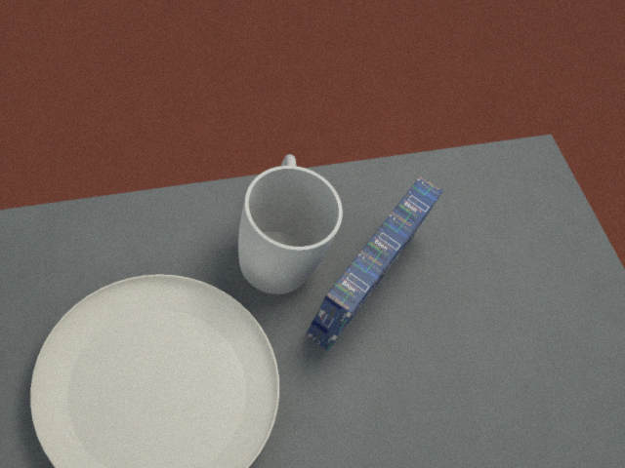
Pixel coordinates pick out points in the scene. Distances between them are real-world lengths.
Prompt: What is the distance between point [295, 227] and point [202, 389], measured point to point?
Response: 19.6 cm

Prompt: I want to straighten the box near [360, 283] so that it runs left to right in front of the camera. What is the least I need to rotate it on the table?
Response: 55 degrees

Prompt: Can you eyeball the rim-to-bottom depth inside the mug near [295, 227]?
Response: 10.8 cm

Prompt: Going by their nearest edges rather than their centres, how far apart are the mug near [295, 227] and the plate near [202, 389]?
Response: 3.0 cm

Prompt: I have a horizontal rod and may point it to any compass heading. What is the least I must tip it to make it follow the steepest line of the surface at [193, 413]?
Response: 0 degrees

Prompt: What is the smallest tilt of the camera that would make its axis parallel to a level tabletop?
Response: 58 degrees

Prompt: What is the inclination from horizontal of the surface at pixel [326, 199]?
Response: 90 degrees

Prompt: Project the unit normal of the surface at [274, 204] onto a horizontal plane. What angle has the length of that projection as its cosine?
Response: 4 degrees

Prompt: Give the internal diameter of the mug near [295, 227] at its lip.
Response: 8.5 cm

